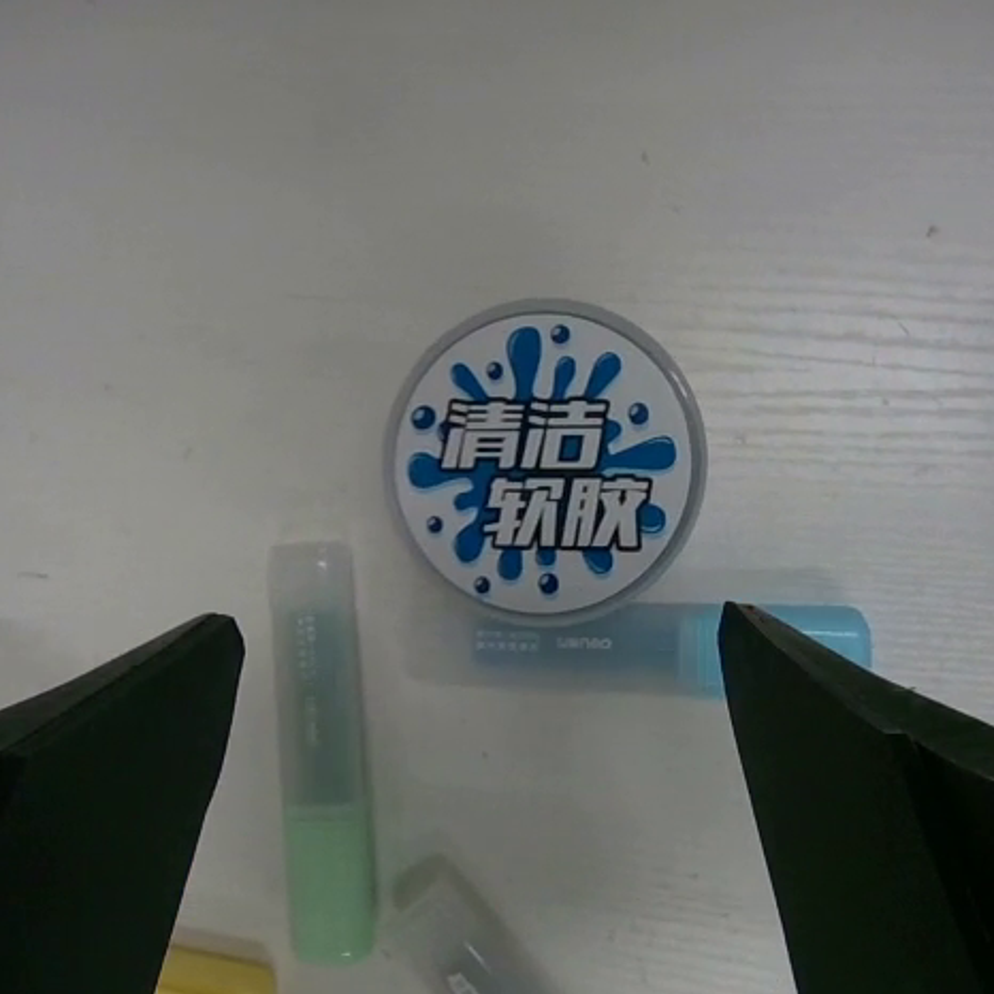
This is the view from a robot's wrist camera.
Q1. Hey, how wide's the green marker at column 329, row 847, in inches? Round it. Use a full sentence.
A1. Measured across, the green marker at column 329, row 847 comes to 1 in.

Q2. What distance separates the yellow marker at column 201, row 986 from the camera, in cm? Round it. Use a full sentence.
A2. The depth of the yellow marker at column 201, row 986 is 24 cm.

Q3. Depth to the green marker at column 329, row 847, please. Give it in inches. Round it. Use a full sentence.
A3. From where the picture was taken, the green marker at column 329, row 847 is about 9 in away.

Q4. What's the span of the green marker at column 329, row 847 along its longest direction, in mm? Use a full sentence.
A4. Judging from the image, the green marker at column 329, row 847 is about 116 mm long.

